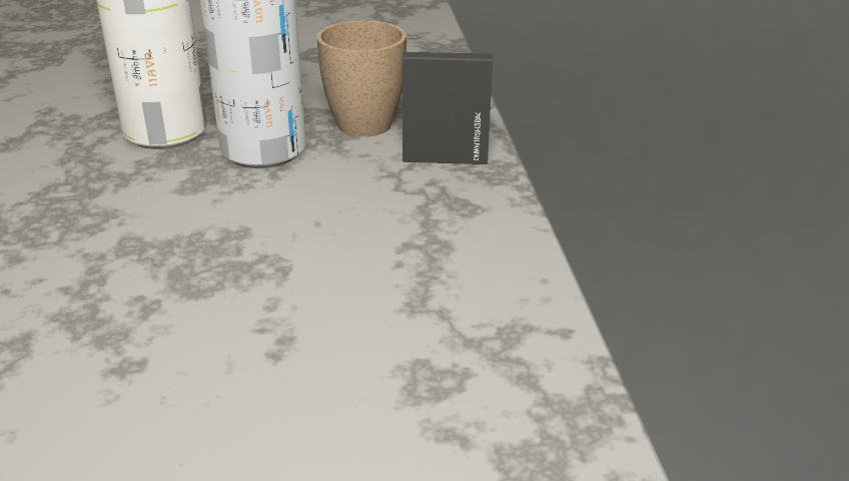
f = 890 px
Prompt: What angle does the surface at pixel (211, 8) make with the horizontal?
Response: approx. 90 degrees

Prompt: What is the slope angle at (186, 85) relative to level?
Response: approx. 90 degrees

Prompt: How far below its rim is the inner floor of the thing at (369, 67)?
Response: approx. 5.9 cm

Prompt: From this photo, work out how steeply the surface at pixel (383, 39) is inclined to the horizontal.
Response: approx. 88 degrees

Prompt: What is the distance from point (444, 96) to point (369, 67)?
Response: approx. 5.3 cm

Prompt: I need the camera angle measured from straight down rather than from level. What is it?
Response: approx. 57 degrees

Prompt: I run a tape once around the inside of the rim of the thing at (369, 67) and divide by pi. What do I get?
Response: approx. 5.1 cm

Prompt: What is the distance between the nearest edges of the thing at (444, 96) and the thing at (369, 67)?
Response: approx. 2.3 cm

